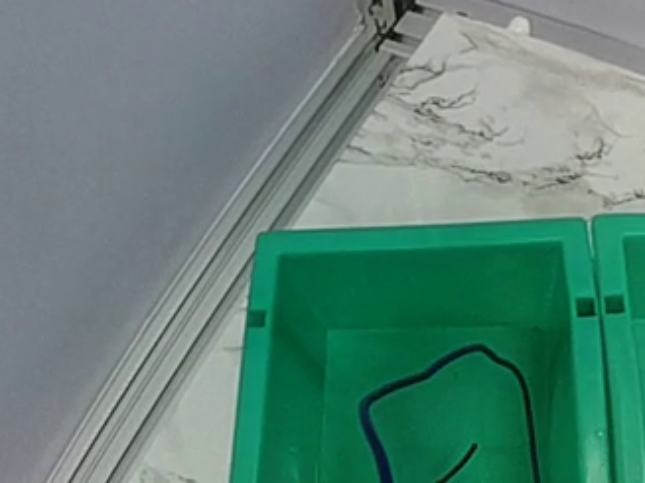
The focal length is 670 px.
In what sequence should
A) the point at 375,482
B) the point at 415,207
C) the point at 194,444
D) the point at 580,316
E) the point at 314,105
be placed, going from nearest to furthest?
the point at 580,316 < the point at 375,482 < the point at 194,444 < the point at 415,207 < the point at 314,105

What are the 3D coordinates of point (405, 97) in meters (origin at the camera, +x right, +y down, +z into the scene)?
(0.046, -0.081, 0.367)

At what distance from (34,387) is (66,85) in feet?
0.497

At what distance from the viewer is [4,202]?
0.266 metres

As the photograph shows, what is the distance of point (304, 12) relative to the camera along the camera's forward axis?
400mm

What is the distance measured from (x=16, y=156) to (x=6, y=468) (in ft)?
0.537

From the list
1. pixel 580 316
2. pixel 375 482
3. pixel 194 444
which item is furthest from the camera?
pixel 194 444

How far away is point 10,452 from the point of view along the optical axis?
0.311m

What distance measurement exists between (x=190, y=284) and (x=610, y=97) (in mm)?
256

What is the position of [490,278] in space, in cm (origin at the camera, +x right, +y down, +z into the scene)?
(6.3, 1.4, 24.5)

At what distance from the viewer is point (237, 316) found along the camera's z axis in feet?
1.084

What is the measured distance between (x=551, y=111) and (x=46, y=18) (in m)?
0.256

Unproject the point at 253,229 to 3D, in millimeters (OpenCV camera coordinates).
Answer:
(-39, -7, 373)

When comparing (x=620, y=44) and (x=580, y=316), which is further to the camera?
(x=620, y=44)

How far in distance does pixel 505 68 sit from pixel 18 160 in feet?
0.862

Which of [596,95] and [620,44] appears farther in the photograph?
[620,44]

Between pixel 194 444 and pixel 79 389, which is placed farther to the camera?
pixel 79 389

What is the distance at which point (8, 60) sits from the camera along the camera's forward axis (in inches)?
9.53

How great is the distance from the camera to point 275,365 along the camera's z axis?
9.05 inches

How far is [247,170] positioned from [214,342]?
0.122 meters

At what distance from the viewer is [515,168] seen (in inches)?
12.94

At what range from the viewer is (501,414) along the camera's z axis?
268mm

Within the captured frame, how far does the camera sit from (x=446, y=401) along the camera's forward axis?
0.907 ft
